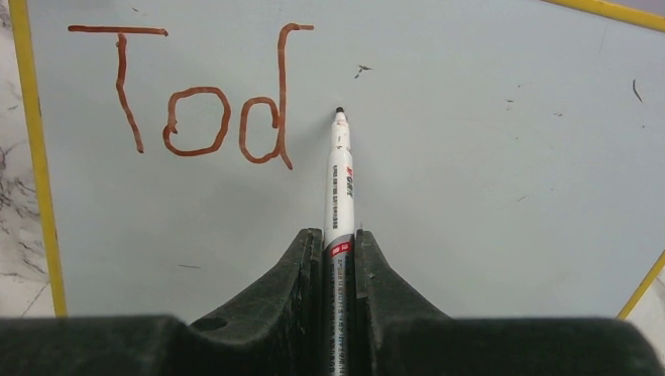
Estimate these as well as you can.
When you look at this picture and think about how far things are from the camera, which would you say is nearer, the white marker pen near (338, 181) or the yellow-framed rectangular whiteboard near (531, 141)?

The white marker pen.

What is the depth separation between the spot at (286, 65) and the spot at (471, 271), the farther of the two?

64 mm.

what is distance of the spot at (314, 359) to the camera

109 mm.

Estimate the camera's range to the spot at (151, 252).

232 mm.

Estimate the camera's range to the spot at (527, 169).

217 mm.

